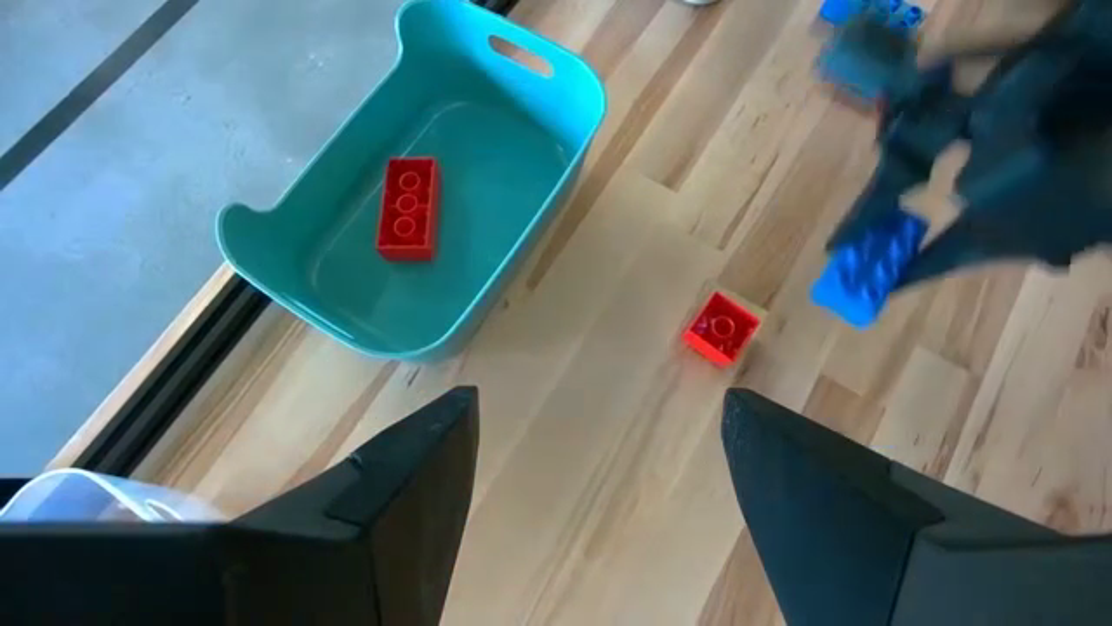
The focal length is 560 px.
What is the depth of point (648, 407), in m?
0.34
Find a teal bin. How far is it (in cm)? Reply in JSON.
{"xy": [476, 112], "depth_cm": 39.2}
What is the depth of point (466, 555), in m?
0.31
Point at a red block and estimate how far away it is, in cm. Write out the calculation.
Position in the image: (410, 183)
Edge pixels: (404, 259), (413, 158)
Size in pixels = √((413 − 404)² + (259 − 158)²) = 101 px
Real size ≈ 6.8 cm
Depth = focal length × real size ÷ size in pixels = 560 × 6.8 ÷ 101 = 37.7 cm
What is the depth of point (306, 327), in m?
0.35
